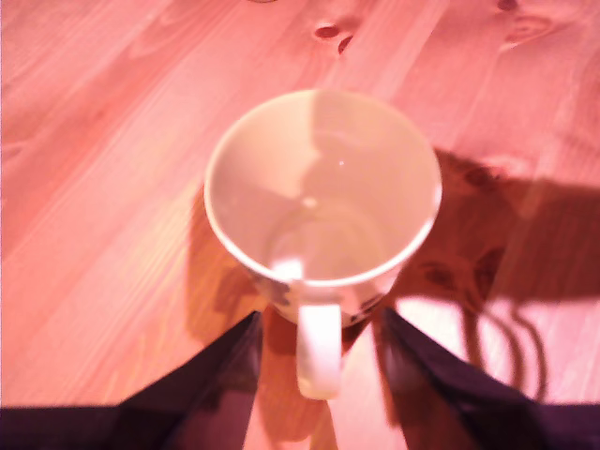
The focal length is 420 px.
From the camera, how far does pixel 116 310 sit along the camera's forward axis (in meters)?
0.21

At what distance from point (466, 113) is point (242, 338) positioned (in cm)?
21.5

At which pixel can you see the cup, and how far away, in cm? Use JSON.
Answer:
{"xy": [322, 187], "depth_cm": 20.8}

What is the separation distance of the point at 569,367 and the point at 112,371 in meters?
0.21

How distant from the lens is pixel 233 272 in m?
0.22

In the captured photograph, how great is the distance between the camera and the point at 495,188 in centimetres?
23.7

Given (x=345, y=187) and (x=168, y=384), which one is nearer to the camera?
(x=168, y=384)

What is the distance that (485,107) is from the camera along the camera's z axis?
0.26 metres

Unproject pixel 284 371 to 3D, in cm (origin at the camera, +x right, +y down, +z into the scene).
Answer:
(-1.2, 6.5, 19.9)

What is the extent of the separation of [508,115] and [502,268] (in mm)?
102

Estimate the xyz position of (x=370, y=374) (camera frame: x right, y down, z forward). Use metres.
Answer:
(0.028, 0.065, 0.196)

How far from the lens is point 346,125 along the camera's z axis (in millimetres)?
175

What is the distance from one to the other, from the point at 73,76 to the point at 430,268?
0.27 metres

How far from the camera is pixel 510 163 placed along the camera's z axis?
0.24m

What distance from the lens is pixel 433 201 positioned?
0.14 meters

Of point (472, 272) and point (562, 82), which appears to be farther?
point (562, 82)

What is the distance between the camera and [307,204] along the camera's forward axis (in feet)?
0.72

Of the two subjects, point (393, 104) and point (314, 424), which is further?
point (393, 104)
